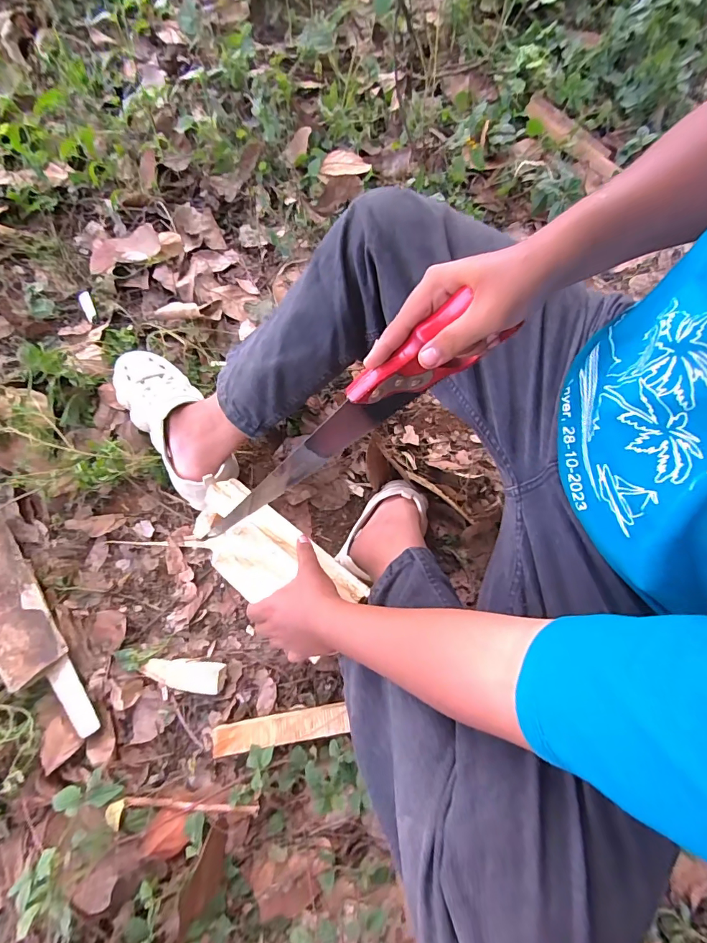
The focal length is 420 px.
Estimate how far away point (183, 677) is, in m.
0.601
